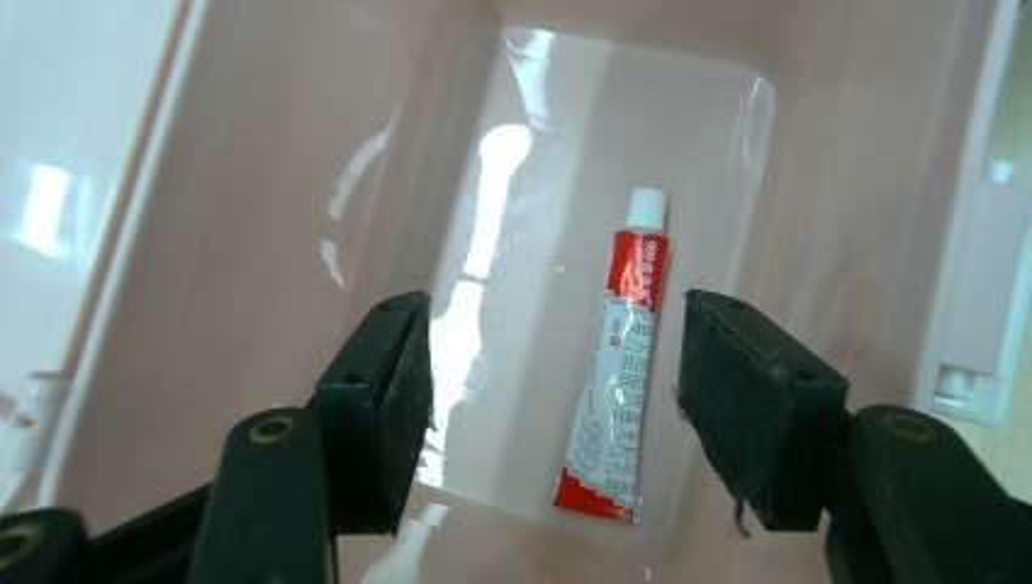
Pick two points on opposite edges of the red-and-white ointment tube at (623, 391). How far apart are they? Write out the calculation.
Real size ≈ 12.3 cm
Opposite edges: (595, 515), (664, 216)
Apparent size = √((664 - 595)² + (515 - 216)²) = 307 px
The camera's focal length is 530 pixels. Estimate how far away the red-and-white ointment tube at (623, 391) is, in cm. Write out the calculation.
Depth = focal length · real size / apparent size = 530 · 12.3 / 307 = 21.2 cm
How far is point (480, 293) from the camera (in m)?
0.23
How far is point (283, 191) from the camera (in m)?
0.17
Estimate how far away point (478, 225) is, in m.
0.23
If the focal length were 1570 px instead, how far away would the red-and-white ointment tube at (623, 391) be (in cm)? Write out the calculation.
Depth = focal length · real size / apparent size = 1570 · 12.3 / 307 = 62.9 cm
